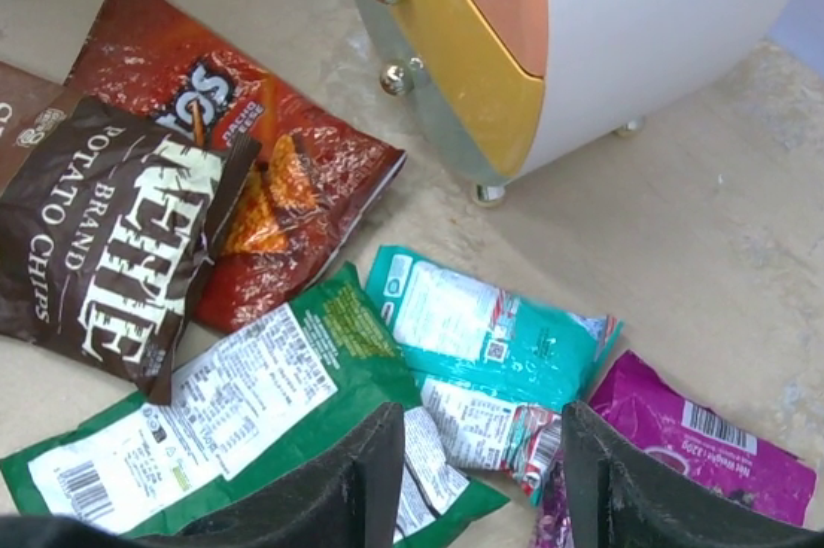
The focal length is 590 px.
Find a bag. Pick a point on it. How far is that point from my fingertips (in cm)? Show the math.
Where the fingertips would meet: pixel (482, 412), depth ≈ 15.0 cm
Bag: pixel (116, 209), depth ≈ 34.5 cm
Ahead = object depth - fingertip depth = 34.5 - 15.0 = 19.5 cm
Right of the fingertips ≈ -21.9 cm
Down from the fingertips ≈ -10.0 cm
Total distance = sqrt(ahead^2 + right^2 + down^2) = sqrt(19.5^2 + (-21.9)^2 + (-10.0)^2) = 31.0 cm
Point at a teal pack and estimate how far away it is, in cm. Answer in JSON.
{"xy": [498, 358], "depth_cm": 36.4}
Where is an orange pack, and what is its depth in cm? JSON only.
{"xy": [151, 60], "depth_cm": 39.5}
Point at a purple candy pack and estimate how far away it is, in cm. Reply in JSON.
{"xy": [680, 432], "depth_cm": 34.1}
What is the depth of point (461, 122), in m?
0.342
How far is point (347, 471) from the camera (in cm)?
9.7
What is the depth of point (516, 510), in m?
0.378
